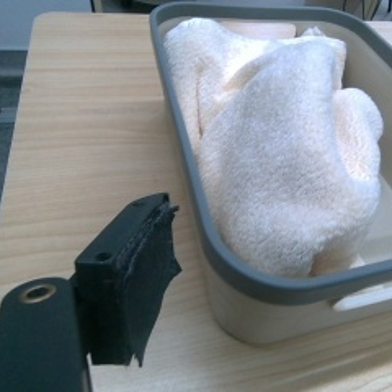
Input: Which is the closer of the two, pixel (314,268) or pixel (124,165)?
A: pixel (314,268) B: pixel (124,165)
Output: A: pixel (314,268)
Input: Compute the depth of the rounded grey-rimmed tub at pixel (361,283) in camera coordinates.
A: 24.2 cm B: 13.9 cm C: 73.3 cm D: 42.1 cm
Output: B: 13.9 cm
Input: distance camera pixel (131,242)
A: 25.5 cm B: 4.2 cm C: 14.0 cm D: 7.6 cm
Output: D: 7.6 cm
Input: whats closer to the camera pixel (371,299) or pixel (46,165)
A: pixel (371,299) B: pixel (46,165)
Output: A: pixel (371,299)
Input: When you look at this photo, can you tell me which of the two, pixel (34,52) or pixel (232,213), is positioned farther away from the camera that took it?
A: pixel (34,52) B: pixel (232,213)
Output: A: pixel (34,52)
Input: Can you estimate how far the rounded grey-rimmed tub at pixel (361,283) is from pixel (314,268)?
A: 2.1 cm B: 3.5 cm
Output: A: 2.1 cm
